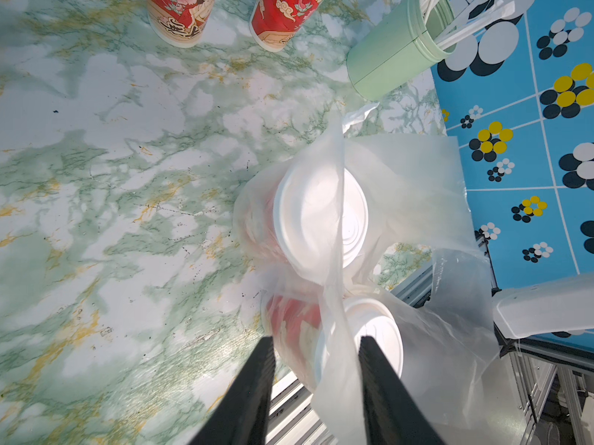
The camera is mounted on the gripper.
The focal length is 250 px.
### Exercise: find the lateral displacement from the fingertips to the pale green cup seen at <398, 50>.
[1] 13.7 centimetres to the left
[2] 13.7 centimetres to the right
[2] 13.7 centimetres to the right

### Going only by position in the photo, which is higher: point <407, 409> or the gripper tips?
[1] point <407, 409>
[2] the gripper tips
[2] the gripper tips

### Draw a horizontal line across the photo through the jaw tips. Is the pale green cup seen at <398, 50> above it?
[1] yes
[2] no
[1] yes

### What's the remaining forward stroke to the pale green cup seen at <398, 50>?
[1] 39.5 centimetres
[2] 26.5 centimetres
[1] 39.5 centimetres

